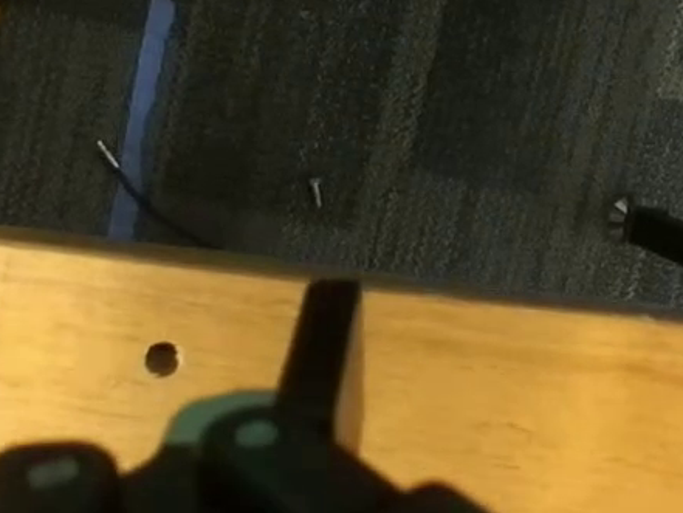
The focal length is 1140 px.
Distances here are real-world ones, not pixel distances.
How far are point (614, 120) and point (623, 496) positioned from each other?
1.02 m

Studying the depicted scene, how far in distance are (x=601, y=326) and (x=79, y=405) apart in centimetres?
14.0

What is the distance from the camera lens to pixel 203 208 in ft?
4.18

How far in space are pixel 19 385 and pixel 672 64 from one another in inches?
44.29

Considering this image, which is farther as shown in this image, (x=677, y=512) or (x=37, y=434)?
(x=677, y=512)

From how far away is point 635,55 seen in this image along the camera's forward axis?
1.28 m

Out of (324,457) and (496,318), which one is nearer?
(324,457)

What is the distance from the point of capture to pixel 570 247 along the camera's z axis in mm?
1325

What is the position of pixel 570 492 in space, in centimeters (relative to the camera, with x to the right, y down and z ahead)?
(6.5, 6.7, 32.3)

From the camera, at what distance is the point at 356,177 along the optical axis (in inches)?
50.49

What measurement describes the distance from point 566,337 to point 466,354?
2.8 cm

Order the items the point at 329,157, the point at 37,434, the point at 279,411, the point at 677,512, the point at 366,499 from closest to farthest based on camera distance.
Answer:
the point at 366,499 → the point at 279,411 → the point at 37,434 → the point at 677,512 → the point at 329,157

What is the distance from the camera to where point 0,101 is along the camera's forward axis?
122.9cm

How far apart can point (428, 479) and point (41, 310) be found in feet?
0.37

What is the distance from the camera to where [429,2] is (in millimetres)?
1248

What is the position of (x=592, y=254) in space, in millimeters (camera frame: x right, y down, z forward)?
(298, -1, 1329)

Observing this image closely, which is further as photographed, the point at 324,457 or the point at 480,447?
the point at 480,447

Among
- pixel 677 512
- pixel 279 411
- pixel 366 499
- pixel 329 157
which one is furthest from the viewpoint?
pixel 329 157

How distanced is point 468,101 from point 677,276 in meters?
0.34

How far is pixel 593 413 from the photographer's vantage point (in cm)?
31.9

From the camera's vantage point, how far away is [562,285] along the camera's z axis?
1.33 m

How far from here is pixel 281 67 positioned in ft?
4.10

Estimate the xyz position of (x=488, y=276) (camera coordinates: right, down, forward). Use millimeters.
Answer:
(172, 23, 1317)
